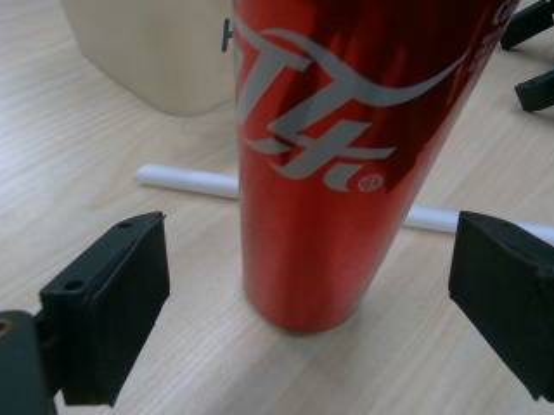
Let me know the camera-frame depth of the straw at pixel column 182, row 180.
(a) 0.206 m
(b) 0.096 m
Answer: a
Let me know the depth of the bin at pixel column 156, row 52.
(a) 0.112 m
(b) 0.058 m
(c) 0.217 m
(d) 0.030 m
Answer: c
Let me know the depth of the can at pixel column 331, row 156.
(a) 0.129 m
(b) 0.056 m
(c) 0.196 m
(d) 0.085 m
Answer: d
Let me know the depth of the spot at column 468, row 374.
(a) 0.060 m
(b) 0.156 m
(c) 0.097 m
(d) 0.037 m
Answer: b
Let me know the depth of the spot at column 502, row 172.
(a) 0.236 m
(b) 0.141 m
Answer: a
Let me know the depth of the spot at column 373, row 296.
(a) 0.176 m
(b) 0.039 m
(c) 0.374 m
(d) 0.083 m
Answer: a
